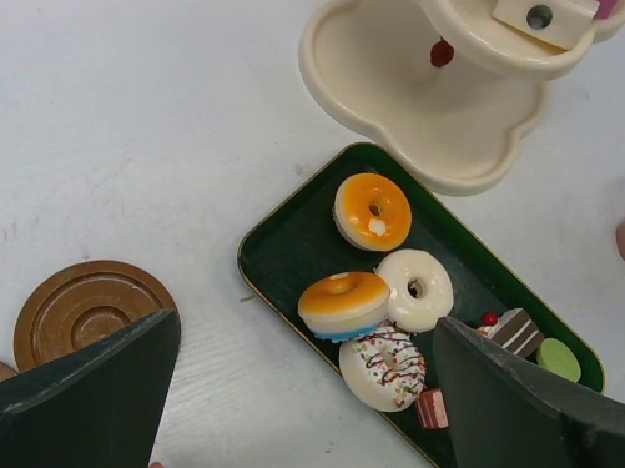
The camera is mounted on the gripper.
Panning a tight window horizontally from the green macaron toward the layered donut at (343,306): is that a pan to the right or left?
left
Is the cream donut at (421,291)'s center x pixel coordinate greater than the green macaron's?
no
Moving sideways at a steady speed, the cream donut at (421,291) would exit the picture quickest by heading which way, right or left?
right
